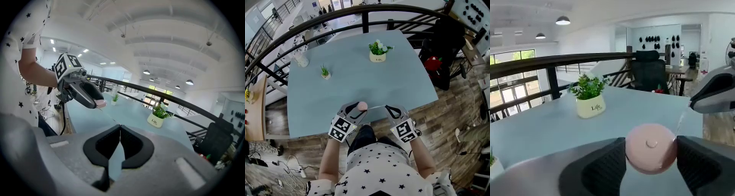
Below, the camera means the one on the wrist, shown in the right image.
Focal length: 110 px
**Question:** I want to know how far the point at (655, 28) is from the camera.
**Answer:** around 4.00 m

**Question:** What distance separates the small round pink tape measure at (650, 148) from the camera?
**Answer:** around 0.09 m

**Question:** Depth to the point at (719, 48), please.
**Answer:** around 2.09 m

**Question:** Estimate how far from the lens the point at (622, 63) is.
**Answer:** around 3.23 m

**Question:** Check: the point at (715, 63) nearer than 5 m to camera? Return a boolean.
**Answer:** true

